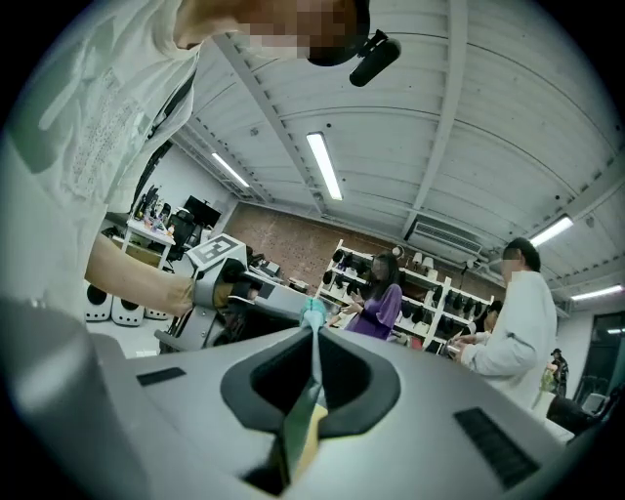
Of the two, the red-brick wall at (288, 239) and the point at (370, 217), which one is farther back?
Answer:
Farther: the red-brick wall at (288, 239)
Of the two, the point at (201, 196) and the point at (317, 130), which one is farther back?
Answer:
Farther: the point at (201, 196)
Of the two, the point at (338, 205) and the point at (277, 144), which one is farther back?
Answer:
Farther: the point at (338, 205)
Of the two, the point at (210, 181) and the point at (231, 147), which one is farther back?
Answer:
Farther: the point at (210, 181)
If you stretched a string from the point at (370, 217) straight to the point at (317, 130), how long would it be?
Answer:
~7.1 feet
